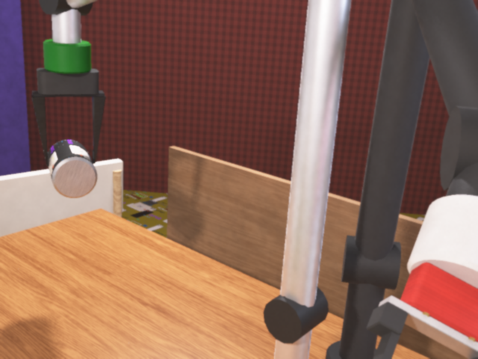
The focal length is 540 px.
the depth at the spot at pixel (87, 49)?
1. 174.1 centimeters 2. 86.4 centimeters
2
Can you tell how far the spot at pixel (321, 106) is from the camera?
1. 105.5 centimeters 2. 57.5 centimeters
2
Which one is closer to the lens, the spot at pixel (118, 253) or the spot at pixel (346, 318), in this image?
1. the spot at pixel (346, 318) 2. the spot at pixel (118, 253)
1
